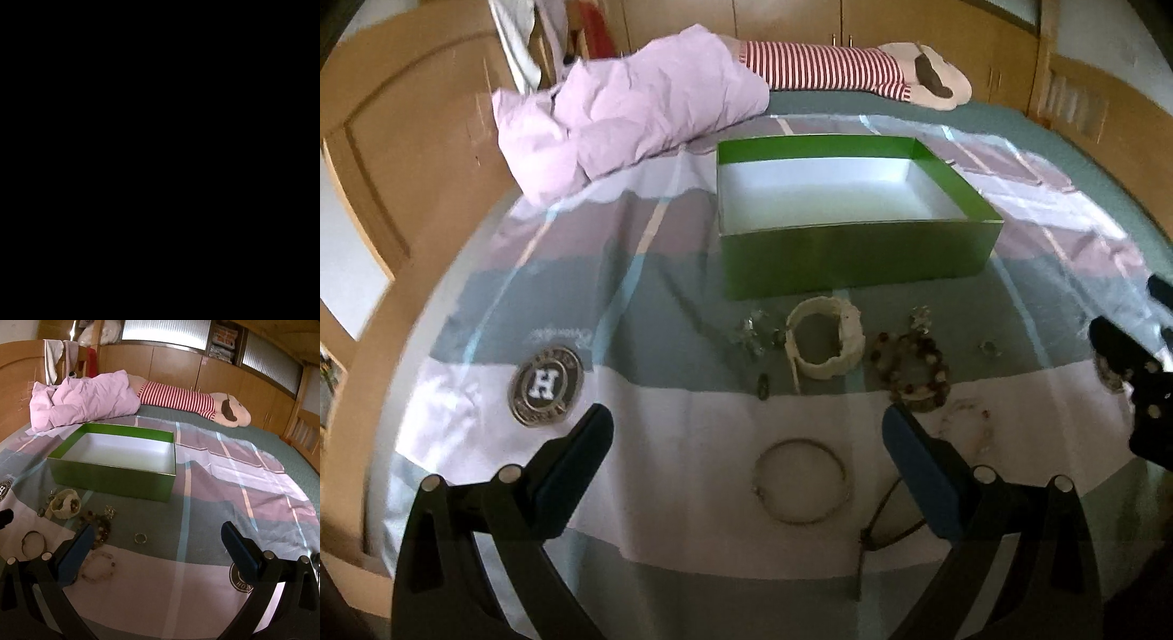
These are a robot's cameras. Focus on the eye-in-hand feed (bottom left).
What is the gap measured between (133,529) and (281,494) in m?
0.493

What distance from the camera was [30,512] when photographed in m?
0.221

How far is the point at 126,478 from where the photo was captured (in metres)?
0.274

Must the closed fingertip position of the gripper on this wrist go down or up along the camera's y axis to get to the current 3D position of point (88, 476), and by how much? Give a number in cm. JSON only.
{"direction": "up", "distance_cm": 4.3}

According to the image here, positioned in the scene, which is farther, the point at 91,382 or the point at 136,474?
the point at 91,382

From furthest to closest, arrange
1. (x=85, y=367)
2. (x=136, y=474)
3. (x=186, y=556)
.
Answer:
1. (x=85, y=367)
2. (x=136, y=474)
3. (x=186, y=556)

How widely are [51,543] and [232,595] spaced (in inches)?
12.46

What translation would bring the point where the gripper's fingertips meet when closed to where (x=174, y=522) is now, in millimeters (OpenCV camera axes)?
(28, 44, 149)

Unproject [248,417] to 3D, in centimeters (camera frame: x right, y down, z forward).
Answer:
(64.8, -45.8, 89.9)

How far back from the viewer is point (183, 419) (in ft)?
2.597

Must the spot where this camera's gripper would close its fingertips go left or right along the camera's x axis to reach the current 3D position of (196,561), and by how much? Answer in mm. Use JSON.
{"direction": "right", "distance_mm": 61}

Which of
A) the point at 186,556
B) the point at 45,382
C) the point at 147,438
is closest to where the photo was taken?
the point at 186,556

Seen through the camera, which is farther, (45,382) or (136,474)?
(45,382)

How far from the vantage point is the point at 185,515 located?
0.964 ft

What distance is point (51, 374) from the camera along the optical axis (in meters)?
0.491

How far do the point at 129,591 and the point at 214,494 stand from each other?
272 millimetres

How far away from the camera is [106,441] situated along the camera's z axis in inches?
17.20

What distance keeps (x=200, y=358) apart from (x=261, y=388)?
593mm

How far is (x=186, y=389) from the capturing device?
104.7 cm

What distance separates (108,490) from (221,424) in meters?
0.821

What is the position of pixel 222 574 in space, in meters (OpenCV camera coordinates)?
(0.106, 0.158, 0.205)

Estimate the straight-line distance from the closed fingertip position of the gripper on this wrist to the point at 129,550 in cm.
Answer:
13.0

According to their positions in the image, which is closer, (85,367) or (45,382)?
(45,382)

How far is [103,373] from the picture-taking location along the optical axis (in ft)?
3.187

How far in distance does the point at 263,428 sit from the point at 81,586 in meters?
1.647

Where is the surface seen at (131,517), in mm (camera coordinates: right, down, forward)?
(-53, 70, 271)

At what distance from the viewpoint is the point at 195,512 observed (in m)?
0.305
